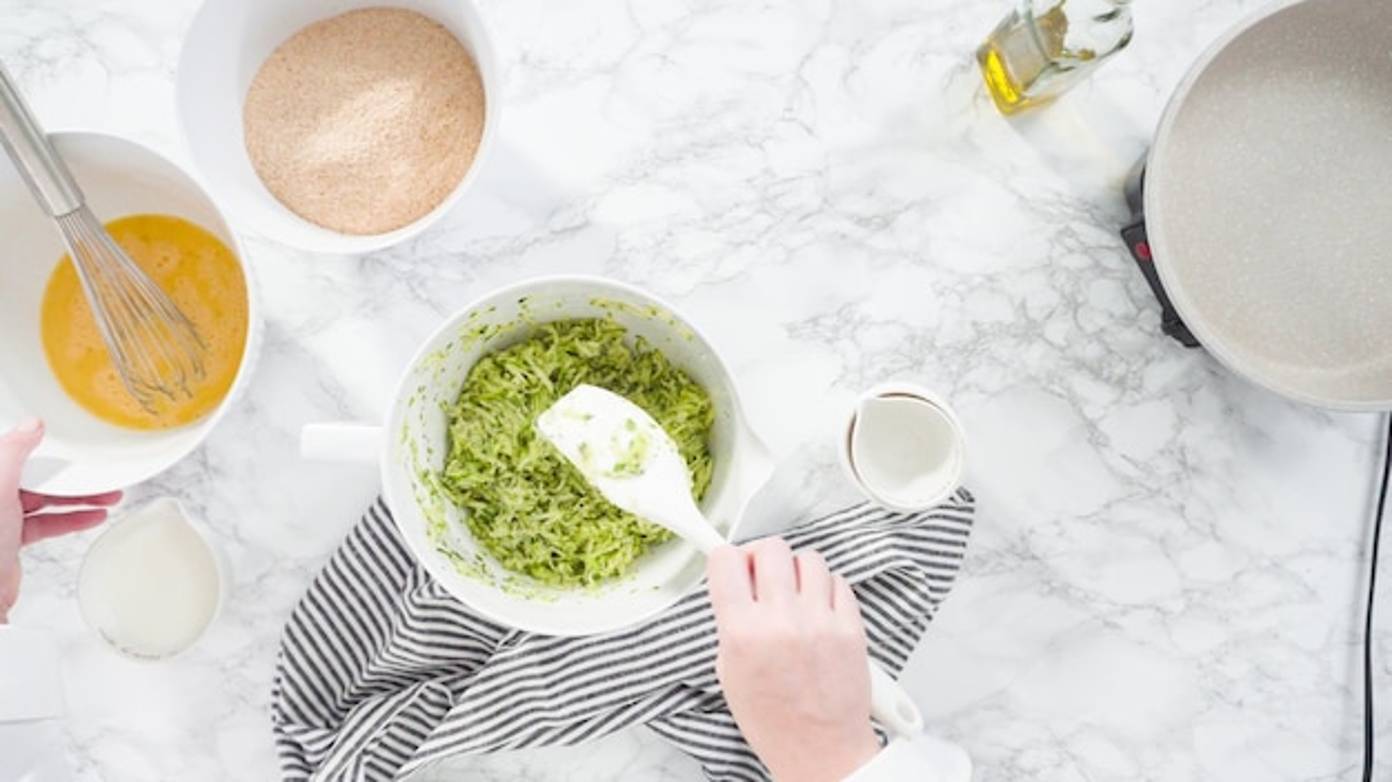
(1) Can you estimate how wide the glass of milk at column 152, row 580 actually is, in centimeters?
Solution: 9.2 centimeters
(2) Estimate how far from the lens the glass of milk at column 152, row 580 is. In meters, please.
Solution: 1.118 meters
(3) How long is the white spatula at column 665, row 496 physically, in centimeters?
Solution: 27.8 centimeters
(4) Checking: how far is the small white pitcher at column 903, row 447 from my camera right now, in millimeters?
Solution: 1110 millimeters
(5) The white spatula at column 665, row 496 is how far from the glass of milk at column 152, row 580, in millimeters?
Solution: 357 millimeters
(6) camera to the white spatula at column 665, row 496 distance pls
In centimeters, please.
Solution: 99.7 centimeters
